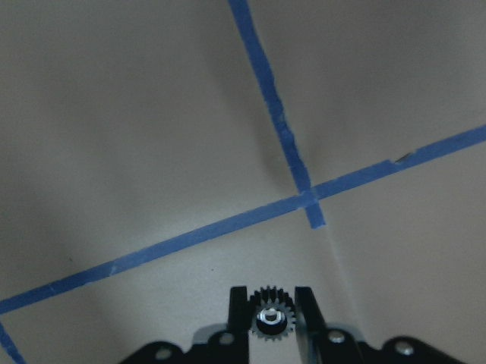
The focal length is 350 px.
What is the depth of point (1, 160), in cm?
22.3
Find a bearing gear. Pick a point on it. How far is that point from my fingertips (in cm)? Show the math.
Where the fingertips would meet: at (270, 309), depth ≈ 16.0 cm
Bearing gear: at (274, 314), depth ≈ 15.9 cm
Ahead = object depth − fingertip depth = 15.9 − 16.0 = -0.1 cm
Right of the fingertips ≈ 0.2 cm
Down from the fingertips ≈ 0.2 cm
Total distance = √(ahead² + right² + down²) = √((-0.1)² + 0.2² + 0.2²) = 0.3 cm
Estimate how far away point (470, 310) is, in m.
0.243
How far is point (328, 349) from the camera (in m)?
0.107
